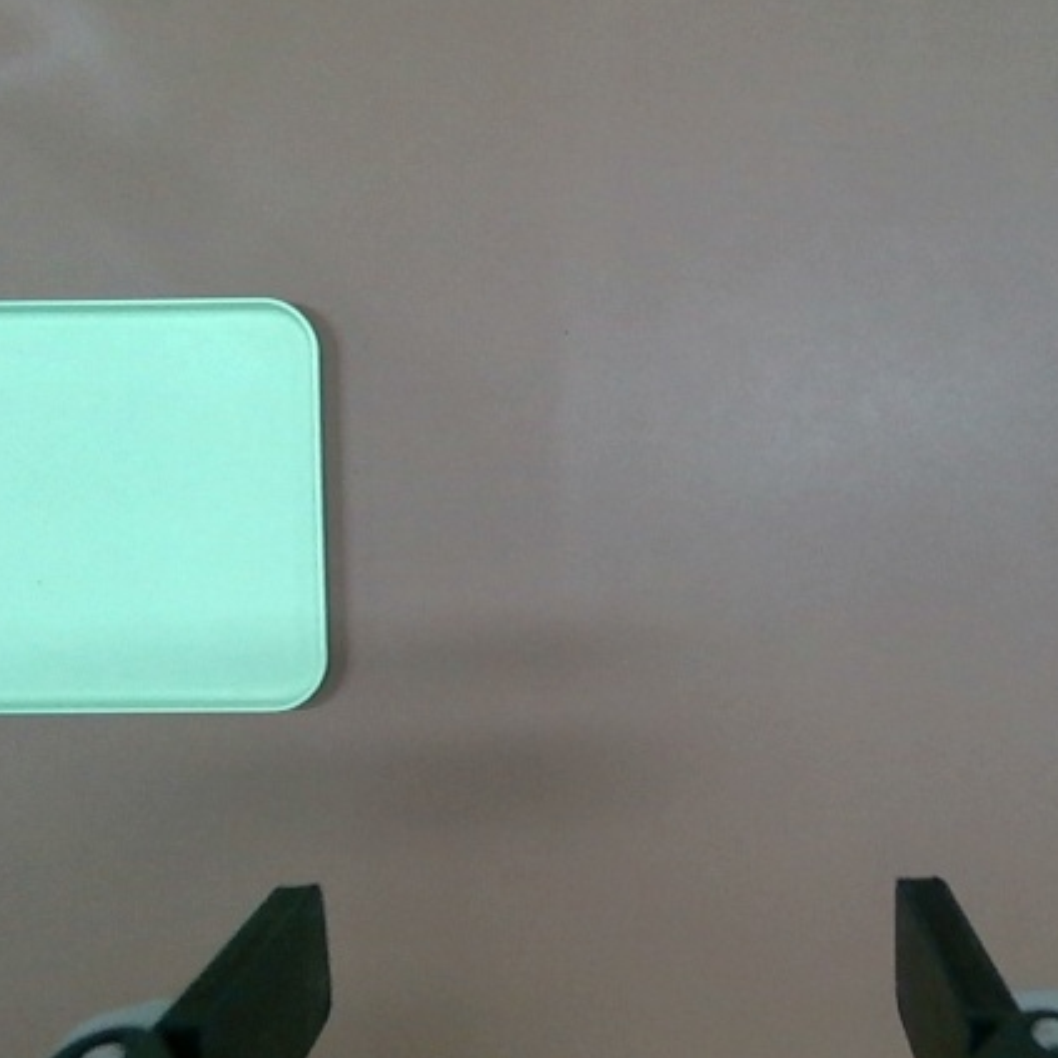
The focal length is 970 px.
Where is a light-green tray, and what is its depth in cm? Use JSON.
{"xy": [96, 471], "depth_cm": 62.9}
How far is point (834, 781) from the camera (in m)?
0.642
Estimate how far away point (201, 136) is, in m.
0.620
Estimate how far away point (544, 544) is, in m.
0.634
